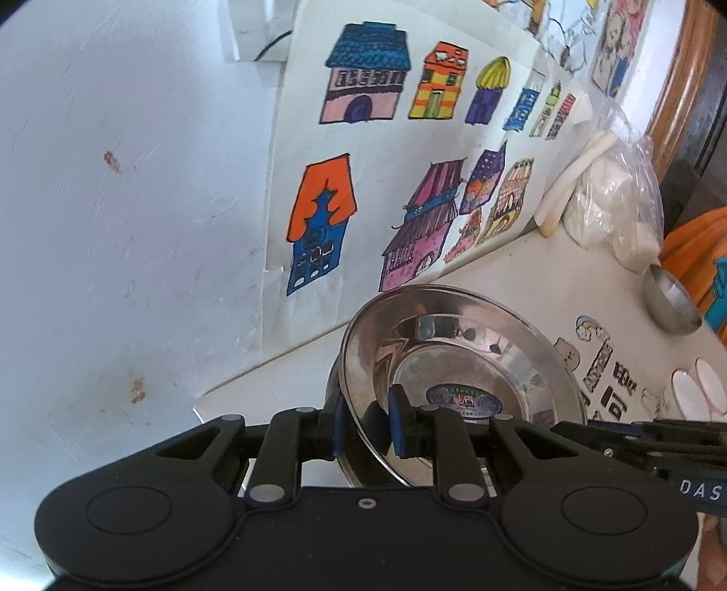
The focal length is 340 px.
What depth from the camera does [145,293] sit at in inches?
4.79

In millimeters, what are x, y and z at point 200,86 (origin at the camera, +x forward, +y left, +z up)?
(83, 54, 74)

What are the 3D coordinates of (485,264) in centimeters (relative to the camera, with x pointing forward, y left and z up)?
(34.2, -12.5, 5.1)

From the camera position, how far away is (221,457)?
7.1 centimetres

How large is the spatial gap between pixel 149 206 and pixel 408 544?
0.127 m

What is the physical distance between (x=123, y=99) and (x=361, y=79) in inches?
3.73

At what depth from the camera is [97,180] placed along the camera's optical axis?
79 millimetres

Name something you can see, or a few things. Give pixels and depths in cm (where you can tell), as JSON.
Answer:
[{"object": "steel ladle", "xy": [670, 304]}, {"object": "shiny steel plate", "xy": [454, 345], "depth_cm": 20.8}]

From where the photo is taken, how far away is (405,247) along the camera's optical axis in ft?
0.805

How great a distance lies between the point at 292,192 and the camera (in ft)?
0.466

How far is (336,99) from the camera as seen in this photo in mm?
120

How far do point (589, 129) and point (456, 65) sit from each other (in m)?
0.376

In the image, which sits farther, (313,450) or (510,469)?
(313,450)

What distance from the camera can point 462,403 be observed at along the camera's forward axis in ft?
0.621

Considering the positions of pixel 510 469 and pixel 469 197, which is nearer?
pixel 510 469

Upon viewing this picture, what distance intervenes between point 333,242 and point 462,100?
11.8 centimetres

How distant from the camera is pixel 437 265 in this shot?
303 millimetres
